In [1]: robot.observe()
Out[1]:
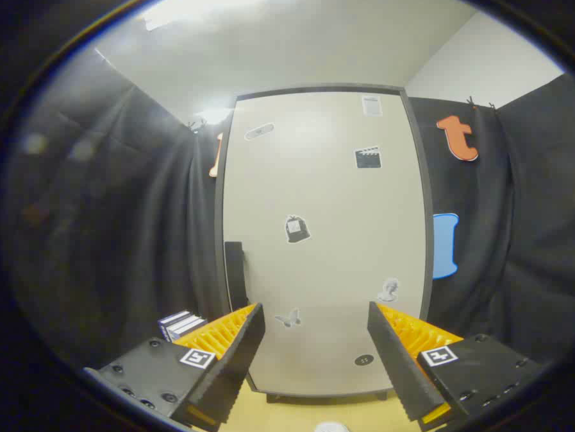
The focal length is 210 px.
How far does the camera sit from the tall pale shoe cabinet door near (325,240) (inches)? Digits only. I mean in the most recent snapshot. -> 13.1
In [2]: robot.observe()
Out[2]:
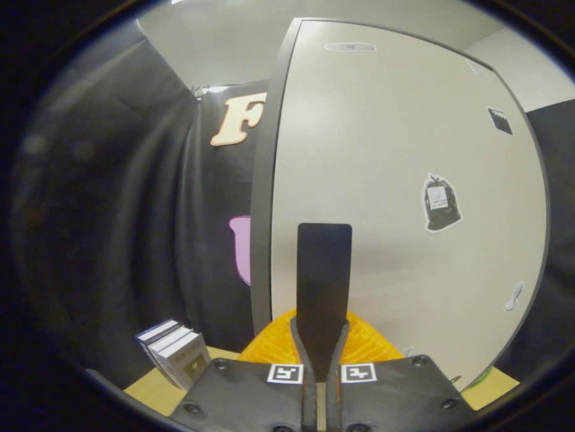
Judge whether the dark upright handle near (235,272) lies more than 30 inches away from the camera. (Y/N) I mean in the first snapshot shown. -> N.
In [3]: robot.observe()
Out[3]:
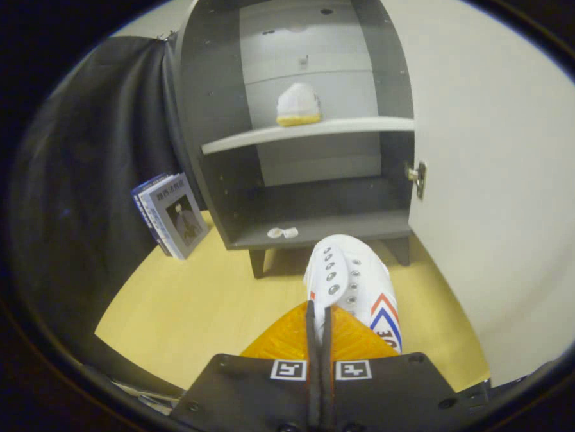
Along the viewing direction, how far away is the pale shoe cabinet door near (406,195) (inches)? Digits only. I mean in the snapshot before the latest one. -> 6.2
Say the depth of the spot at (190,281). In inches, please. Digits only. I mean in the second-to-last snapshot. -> 29.4
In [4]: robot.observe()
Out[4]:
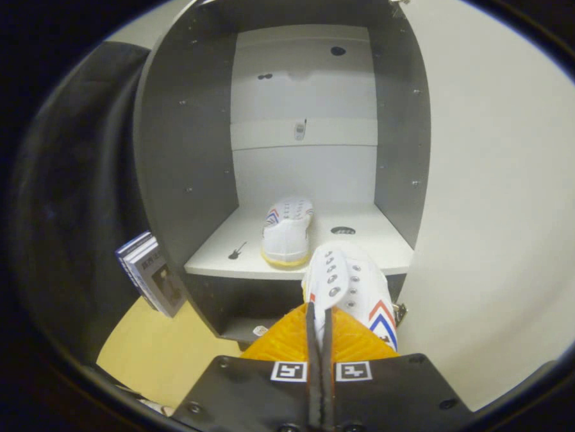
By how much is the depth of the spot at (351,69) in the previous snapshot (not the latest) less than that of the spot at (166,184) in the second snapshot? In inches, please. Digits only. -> 13.5
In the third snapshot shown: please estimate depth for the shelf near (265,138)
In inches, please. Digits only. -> 11.1
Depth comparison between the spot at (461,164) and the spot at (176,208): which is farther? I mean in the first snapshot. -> spot at (176,208)
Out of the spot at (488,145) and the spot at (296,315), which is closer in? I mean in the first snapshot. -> spot at (296,315)
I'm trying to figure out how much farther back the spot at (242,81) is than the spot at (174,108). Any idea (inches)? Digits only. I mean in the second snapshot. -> 5.4
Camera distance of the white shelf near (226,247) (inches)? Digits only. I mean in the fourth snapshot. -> 13.1
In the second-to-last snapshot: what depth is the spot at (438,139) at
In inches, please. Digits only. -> 7.5
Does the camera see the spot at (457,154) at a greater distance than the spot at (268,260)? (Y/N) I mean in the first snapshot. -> Y.
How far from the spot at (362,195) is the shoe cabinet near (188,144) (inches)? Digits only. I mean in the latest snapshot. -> 15.8
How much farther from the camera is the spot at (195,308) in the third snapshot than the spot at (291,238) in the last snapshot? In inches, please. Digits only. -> 6.3
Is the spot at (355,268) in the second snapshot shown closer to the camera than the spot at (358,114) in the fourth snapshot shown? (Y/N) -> Y.
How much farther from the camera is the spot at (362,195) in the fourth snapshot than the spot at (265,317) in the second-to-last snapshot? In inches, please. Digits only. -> 5.0
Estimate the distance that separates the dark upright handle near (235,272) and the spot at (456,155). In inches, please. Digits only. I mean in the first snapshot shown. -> 40.5
